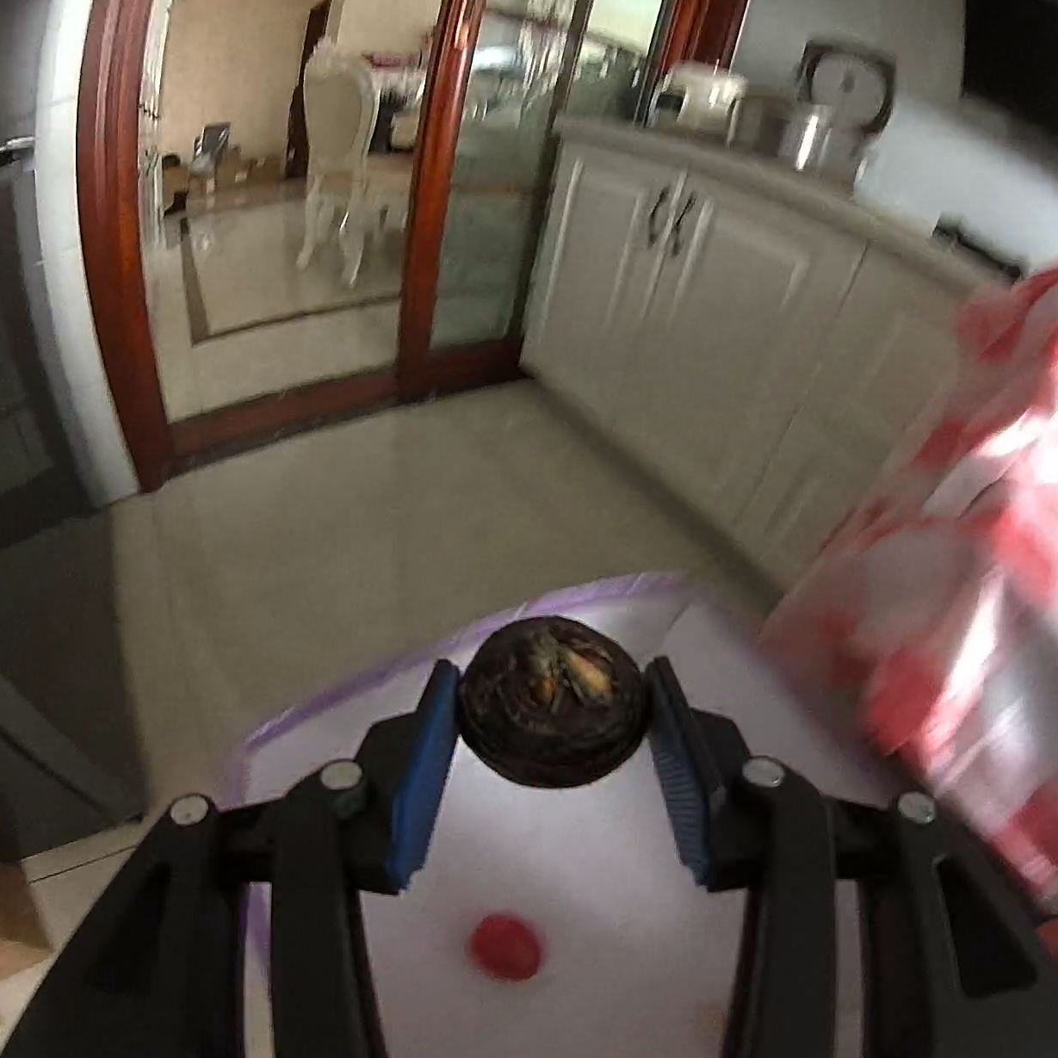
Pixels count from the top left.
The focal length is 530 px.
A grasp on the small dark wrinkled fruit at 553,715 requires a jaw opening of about 40 millimeters.
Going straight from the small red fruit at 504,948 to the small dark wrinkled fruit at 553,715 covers 185 millimeters.
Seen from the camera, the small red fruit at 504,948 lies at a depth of 195 millimeters.
